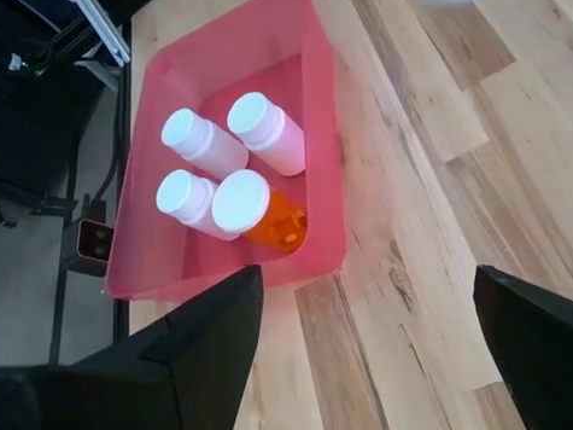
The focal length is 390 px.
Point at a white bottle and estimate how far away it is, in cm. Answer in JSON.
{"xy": [262, 126], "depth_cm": 28.6}
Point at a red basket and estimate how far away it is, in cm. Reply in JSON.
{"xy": [262, 51], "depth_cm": 39.5}
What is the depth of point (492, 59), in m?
0.29
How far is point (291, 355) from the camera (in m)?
0.28
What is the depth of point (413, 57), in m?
0.33
